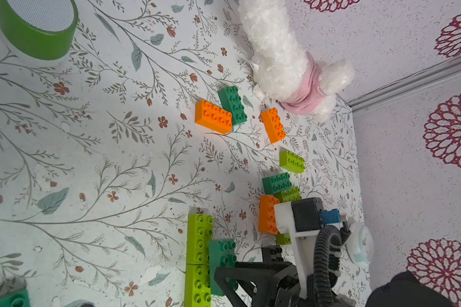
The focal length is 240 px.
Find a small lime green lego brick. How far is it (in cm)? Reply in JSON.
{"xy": [198, 295], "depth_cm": 31.4}
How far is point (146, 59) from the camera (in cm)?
35.3
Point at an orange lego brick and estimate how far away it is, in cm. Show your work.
Location: (213, 116)
Opposite edges: (196, 110), (231, 124)
Size in pixels = √((231 - 196)² + (124 - 110)²) = 38 px
Physical size ≈ 6.5 cm
Distance from the camera = focal length × physical size / size in pixels = 240 × 6.5 / 38 = 41.1 cm
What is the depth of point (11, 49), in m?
0.252
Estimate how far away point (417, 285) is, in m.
0.159
